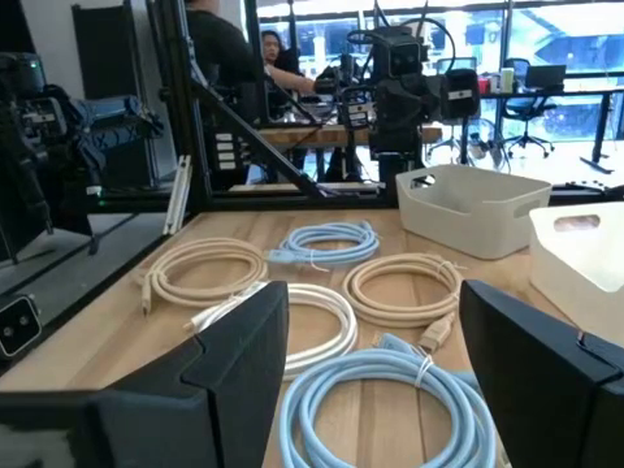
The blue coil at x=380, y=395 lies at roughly 32 cm from the camera.
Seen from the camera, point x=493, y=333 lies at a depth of 9 cm.
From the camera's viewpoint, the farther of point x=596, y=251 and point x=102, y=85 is point x=102, y=85.
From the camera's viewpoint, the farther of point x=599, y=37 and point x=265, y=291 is point x=599, y=37.
